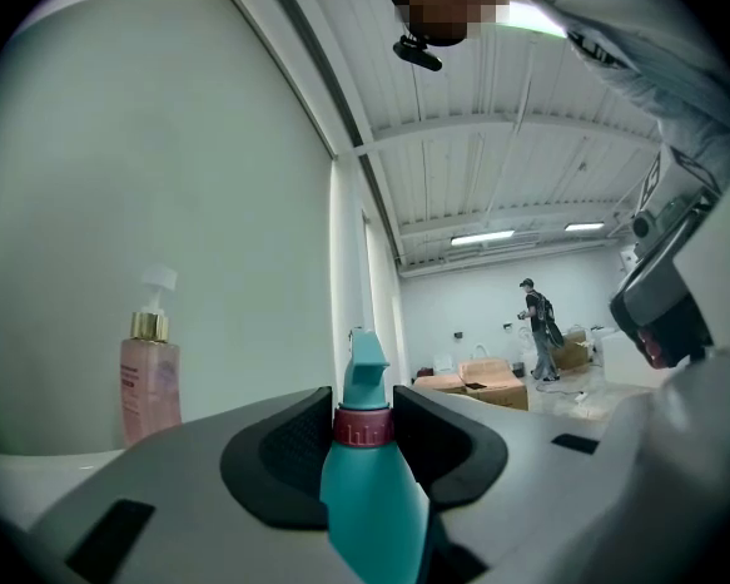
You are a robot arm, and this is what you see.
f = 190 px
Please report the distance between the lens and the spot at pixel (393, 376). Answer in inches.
76.8
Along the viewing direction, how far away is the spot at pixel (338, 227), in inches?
48.9
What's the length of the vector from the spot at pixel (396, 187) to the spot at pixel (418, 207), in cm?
57.5
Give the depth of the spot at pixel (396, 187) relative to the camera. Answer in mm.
2335
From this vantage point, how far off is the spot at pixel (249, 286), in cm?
54.3
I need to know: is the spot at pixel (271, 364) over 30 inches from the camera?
nope
